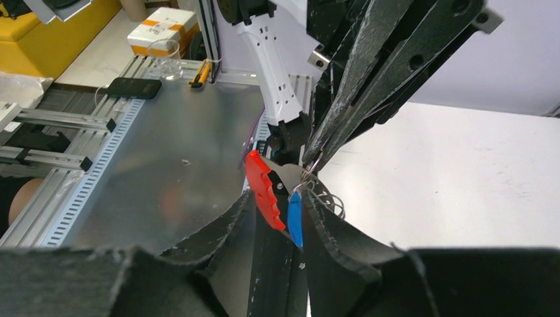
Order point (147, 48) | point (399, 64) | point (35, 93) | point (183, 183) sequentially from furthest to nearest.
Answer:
point (35, 93) > point (147, 48) > point (183, 183) > point (399, 64)

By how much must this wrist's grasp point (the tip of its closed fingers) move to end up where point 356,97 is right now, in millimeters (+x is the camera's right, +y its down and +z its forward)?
(47, -56, 22)

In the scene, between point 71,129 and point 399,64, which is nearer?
point 399,64

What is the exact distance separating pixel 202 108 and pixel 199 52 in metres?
0.604

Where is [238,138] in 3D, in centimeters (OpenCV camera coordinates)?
(-10.7, -5.7, 72.8)

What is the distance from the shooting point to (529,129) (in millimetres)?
756

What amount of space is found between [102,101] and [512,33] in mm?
1066

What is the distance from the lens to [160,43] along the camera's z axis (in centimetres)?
116.9

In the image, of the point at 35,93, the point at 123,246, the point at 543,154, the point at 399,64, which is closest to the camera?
the point at 399,64

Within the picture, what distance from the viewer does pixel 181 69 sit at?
2.854 ft

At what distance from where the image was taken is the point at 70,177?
0.654 metres

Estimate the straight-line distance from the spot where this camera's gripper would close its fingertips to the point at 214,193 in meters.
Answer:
0.509

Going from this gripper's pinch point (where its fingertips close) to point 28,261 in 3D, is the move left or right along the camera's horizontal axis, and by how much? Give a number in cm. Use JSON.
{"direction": "left", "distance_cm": 2.7}

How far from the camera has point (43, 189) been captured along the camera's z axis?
0.635 metres

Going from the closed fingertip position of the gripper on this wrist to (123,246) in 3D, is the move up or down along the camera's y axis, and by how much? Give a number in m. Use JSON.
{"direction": "down", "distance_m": 0.154}

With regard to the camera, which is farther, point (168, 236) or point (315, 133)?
point (168, 236)

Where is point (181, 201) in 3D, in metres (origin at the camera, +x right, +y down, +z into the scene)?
(-0.216, 0.088, 0.622)

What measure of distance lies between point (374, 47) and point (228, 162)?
1.824 feet

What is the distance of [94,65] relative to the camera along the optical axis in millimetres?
2061

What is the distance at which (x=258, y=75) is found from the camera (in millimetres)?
539

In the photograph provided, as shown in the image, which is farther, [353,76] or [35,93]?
[35,93]

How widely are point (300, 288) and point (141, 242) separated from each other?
0.328 m

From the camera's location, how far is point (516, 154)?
0.706 metres

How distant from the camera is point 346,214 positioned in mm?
609

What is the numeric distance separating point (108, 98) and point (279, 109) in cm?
54.7

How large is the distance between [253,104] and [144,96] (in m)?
0.306

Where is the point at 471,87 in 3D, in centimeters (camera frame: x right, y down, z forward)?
(53.7, -20.6, 79.2)
